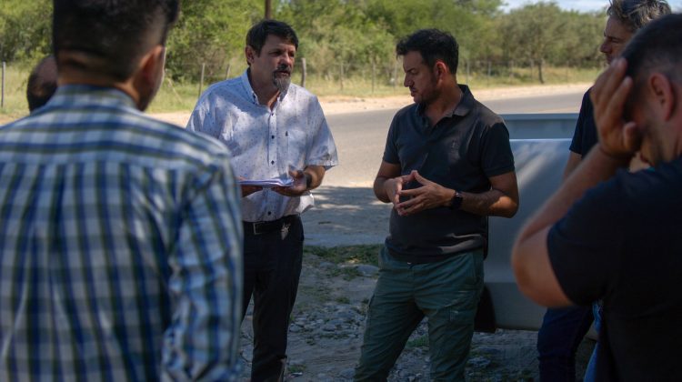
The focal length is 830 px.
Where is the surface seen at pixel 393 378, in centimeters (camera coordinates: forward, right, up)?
(461, 29, -104)

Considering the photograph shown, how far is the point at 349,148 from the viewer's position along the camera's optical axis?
1485 centimetres

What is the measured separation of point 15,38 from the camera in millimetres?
32469

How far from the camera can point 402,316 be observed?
362 centimetres

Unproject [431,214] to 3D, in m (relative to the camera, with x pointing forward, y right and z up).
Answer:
(3.55, 0.39, -0.10)

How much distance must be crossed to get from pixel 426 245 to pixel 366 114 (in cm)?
1967

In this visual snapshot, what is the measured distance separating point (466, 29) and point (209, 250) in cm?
5449

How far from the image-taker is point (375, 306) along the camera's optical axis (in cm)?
367

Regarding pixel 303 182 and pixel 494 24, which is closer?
pixel 303 182

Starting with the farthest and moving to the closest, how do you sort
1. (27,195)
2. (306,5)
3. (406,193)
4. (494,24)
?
1. (494,24)
2. (306,5)
3. (406,193)
4. (27,195)

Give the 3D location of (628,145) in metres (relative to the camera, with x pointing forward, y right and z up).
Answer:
(1.74, 0.60, 0.10)

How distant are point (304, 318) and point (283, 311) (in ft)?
5.19

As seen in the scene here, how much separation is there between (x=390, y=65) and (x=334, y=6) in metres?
6.37

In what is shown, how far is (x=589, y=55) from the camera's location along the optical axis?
201ft

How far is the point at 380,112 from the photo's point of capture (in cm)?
2383

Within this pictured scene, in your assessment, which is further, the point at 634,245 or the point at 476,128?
the point at 476,128

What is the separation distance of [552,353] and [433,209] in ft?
2.53

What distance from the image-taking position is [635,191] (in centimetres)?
164

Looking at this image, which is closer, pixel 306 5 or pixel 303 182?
pixel 303 182

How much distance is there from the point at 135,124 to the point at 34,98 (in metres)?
1.68

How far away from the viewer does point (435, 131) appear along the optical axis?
3.58 metres

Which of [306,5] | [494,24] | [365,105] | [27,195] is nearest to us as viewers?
[27,195]

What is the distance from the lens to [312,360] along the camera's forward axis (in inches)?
193
